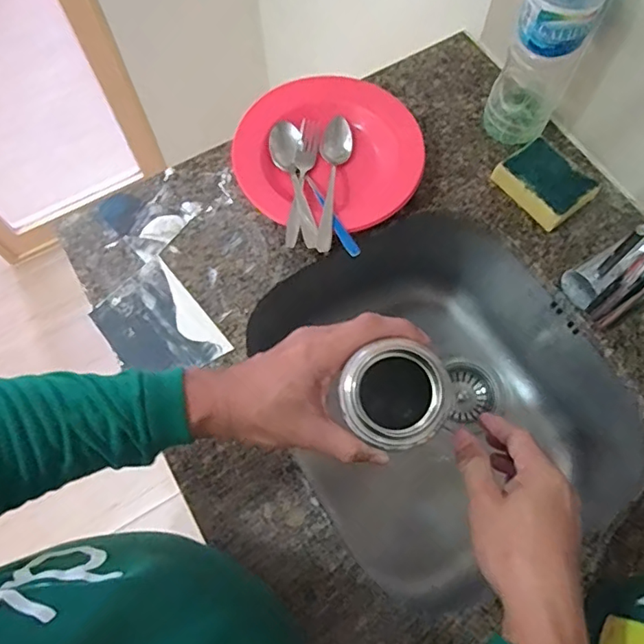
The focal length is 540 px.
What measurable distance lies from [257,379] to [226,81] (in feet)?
4.848

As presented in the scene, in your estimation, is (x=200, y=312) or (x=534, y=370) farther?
(x=534, y=370)

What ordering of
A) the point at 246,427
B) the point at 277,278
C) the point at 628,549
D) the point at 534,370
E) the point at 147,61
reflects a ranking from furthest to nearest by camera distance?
the point at 147,61 > the point at 534,370 > the point at 277,278 > the point at 628,549 > the point at 246,427

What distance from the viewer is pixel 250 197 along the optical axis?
661 mm

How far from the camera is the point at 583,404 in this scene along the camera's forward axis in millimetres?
709

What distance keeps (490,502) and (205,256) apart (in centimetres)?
39.9

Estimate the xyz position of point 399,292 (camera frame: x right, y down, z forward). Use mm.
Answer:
(116, -44, 815)

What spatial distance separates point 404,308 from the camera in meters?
0.821

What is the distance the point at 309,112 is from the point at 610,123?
0.343 meters

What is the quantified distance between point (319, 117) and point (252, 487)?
43.4 centimetres

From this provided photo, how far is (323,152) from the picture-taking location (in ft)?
2.110

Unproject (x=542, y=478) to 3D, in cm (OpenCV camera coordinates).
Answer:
(15.6, 11.1, 38.4)

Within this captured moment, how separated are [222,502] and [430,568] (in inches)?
12.33

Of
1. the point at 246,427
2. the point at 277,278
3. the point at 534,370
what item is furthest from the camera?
the point at 534,370

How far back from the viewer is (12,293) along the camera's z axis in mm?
1589

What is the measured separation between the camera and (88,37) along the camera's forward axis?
1.371 m

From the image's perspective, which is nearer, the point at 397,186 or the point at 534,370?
the point at 397,186

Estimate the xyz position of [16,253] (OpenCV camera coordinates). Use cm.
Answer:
(-90.3, -20.2, 159.9)

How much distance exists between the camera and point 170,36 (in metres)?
1.458

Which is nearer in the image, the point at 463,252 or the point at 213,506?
the point at 213,506

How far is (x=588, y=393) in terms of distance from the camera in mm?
705

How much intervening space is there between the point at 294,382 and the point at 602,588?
34.7cm

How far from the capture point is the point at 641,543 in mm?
501
